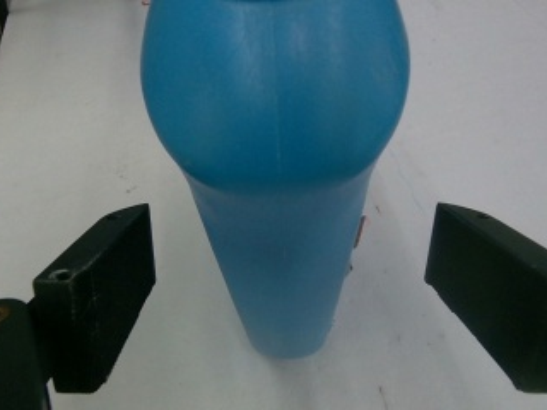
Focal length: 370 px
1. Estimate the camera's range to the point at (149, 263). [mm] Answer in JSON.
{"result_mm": 100}
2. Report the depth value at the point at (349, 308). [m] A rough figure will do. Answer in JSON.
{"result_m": 0.20}
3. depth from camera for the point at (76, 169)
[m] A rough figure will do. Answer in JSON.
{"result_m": 0.26}
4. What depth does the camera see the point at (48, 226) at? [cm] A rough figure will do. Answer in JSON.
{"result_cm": 23}
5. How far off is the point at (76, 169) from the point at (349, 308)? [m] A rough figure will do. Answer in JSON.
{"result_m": 0.21}
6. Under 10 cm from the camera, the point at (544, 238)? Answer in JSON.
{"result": false}
